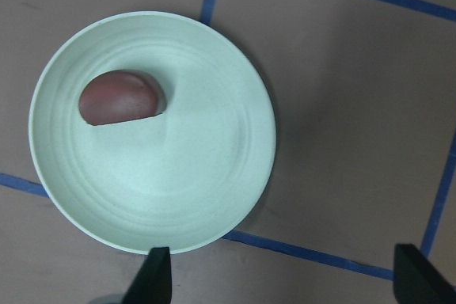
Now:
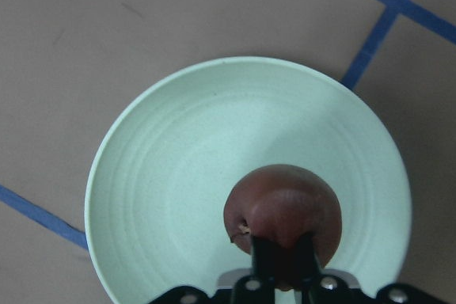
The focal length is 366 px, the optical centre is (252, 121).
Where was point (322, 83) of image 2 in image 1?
[175, 20]
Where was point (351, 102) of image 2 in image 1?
[199, 29]
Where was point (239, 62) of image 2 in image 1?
[112, 21]
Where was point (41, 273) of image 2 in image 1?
[20, 224]
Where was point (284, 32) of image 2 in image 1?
out of view
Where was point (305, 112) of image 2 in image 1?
[176, 47]
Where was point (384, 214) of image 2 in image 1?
[252, 105]
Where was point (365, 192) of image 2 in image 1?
[236, 94]
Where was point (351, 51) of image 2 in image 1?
out of view
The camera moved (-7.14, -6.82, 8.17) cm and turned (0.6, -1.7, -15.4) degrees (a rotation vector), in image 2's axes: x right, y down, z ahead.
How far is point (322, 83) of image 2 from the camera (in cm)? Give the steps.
Match in image 1: (175, 20)
Lens distortion: small
With the camera's turn undone = (175, 20) rotated by (-0.6, 1.7, 15.4) degrees = (215, 9)
Parallax in x = 215 - 322 = -107 px
Pixels from centre = 215 - 252 = -37 px
Depth = (focal length * move right - pixels from centre * move ahead) / parallax = (366 * (-7.14) - (-37) * 8.17) / (-107) = (-2613.24 - (-302.29)) / (-107) = -2310.95 / (-107) = 21.6 cm
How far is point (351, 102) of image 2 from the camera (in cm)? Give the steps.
Match in image 1: (199, 29)
Lens distortion: small
With the camera's turn undone = (199, 29) rotated by (-0.6, 1.7, 15.4) degrees = (236, 24)
Parallax in x = 236 - 351 = -115 px
Pixels from centre = 236 - 252 = -16 px
Depth = (focal length * move right - pixels from centre * move ahead) / parallax = (366 * (-7.14) - (-16) * 8.17) / (-115) = (-2613.24 - (-130.72)) / (-115) = -2482.52 / (-115) = 21.6 cm
